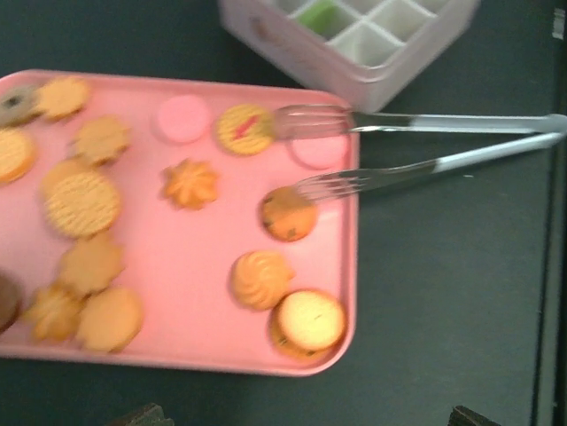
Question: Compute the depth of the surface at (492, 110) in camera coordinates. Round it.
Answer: The camera is 0.33 meters from the surface at (492, 110).

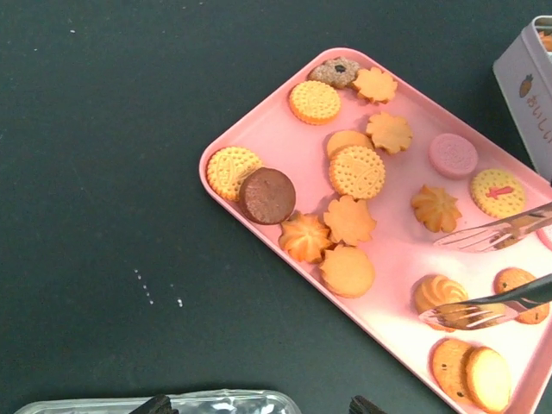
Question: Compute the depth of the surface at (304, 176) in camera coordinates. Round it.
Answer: The camera is 0.32 meters from the surface at (304, 176).

